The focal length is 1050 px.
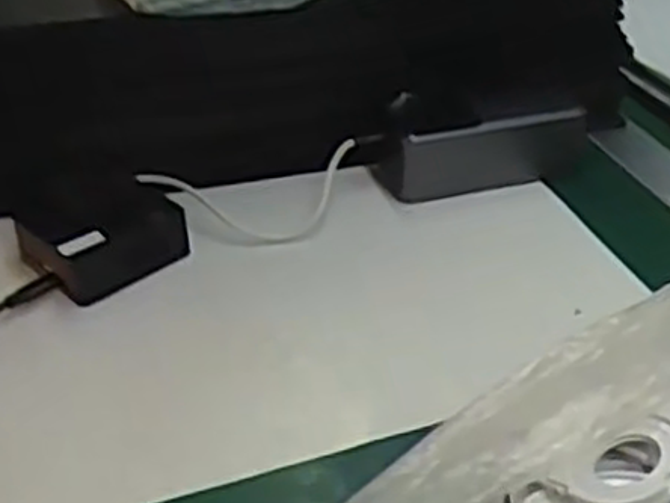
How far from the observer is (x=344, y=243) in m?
0.648

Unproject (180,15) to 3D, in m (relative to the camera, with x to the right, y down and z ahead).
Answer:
(-0.088, -0.135, 0.602)

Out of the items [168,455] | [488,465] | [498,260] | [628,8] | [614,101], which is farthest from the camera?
[628,8]

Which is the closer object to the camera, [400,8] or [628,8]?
[400,8]

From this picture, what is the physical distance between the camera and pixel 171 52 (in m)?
0.621

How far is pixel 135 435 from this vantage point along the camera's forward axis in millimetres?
579

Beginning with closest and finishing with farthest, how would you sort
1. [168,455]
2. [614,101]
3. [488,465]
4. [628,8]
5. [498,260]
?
1. [488,465]
2. [168,455]
3. [498,260]
4. [614,101]
5. [628,8]

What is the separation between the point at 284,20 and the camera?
0.613 meters

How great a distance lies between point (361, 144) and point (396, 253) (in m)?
0.077

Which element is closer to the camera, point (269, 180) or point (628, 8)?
point (269, 180)

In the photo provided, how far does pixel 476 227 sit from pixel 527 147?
0.061 metres

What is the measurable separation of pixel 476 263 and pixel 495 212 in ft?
0.129

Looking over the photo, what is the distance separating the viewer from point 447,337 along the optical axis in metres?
0.622

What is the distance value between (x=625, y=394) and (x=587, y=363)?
2.2cm

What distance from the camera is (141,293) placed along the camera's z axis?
604mm

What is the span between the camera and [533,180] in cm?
68.5

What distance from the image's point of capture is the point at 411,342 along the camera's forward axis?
0.619 meters

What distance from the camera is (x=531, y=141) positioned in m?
0.667

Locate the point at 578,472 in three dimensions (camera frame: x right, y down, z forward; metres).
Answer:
(0.102, 0.093, 0.436)

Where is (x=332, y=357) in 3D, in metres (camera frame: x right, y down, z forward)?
(-0.001, 0.062, 0.615)

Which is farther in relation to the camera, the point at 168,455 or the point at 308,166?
the point at 308,166

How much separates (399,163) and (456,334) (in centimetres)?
11.6

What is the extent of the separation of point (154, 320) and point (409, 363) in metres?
0.149
